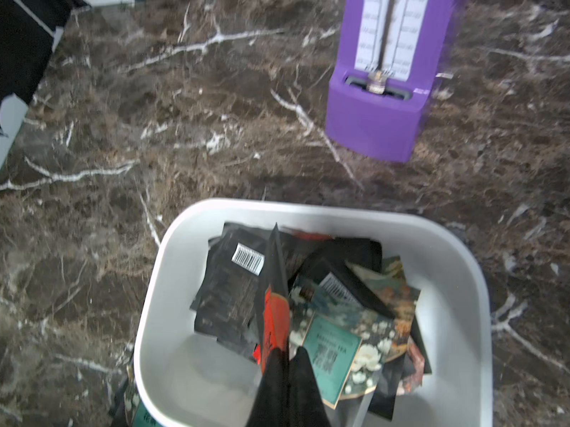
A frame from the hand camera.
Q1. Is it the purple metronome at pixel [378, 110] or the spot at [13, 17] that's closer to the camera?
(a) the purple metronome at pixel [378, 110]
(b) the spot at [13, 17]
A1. (a)

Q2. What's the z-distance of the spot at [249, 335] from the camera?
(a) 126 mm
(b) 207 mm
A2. (b)

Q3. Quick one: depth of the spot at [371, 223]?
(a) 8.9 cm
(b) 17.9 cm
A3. (b)

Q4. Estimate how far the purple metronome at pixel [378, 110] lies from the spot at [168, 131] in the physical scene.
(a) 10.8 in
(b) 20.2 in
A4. (a)

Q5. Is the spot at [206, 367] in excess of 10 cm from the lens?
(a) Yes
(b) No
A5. (a)

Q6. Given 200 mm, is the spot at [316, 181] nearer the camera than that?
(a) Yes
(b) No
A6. (b)

